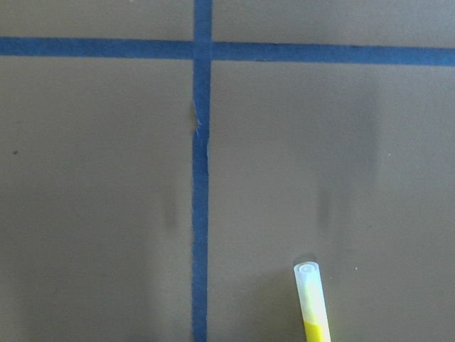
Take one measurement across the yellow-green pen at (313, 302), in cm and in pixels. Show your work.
Real size ≈ 1.5 cm
Edges: (301, 304), (323, 301)
Size in pixels = √((323 − 301)² + (304 − 301)²) = 22 px
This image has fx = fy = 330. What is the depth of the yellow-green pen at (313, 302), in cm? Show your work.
Depth = focal length × real size ÷ size in pixels = 330 × 1.5 ÷ 22 = 22.5 cm
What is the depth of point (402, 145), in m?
0.20
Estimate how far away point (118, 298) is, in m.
0.21
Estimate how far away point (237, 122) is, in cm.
19.6
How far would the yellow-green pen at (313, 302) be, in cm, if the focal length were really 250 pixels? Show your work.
Depth = focal length × real size ÷ size in pixels = 250 × 1.5 ÷ 22 = 17.0 cm
